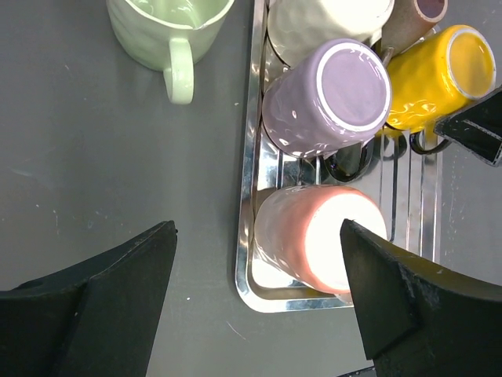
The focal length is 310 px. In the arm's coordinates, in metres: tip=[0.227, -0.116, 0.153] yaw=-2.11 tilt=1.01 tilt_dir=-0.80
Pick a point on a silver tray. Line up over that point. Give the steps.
Silver tray: pixel (401, 180)
Where the gripper would land: (200, 223)
Error right in the picture ≈ 0.240 m
Error up in the picture ≈ 0.048 m
Picture right, in the arm's axes = (cos(yaw), sin(yaw)) = (cos(-2.11), sin(-2.11)) = (-0.513, -0.858)
Picture up, in the arm's axes = (-sin(yaw), cos(yaw)) = (0.858, -0.513)
Move = error right * picture right + error up * picture up = 0.240 * (-0.513, -0.858) + 0.048 * (0.858, -0.513) = (-0.082, -0.231) m
Target = tip + move = (0.227, -0.116) + (-0.082, -0.231) = (0.145, -0.347) m
Distance to move = sqrt((-0.082)^2 + (-0.231)^2) = 0.245 m
Already lined up (within 0.02 m)? 0.245 >= 0.02, so no
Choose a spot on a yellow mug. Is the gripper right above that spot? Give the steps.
Yellow mug: pixel (447, 71)
Where the gripper would land: (200, 223)
Error right in the picture ≈ 0.205 m
Error up in the picture ≈ 0.137 m
Picture right, in the arm's axes = (cos(yaw), sin(yaw)) = (cos(-2.11), sin(-2.11)) = (-0.513, -0.858)
Picture up, in the arm's axes = (-sin(yaw), cos(yaw)) = (0.858, -0.513)
Move = error right * picture right + error up * picture up = 0.205 * (-0.513, -0.858) + 0.137 * (0.858, -0.513) = (0.012, -0.246) m
Target = tip + move = (0.227, -0.116) + (0.012, -0.246) = (0.239, -0.362) m
Distance to move = sqrt(0.012^2 + (-0.246)^2) = 0.246 m
Lined up (within 0.02 m)? 0.246 >= 0.02, so no
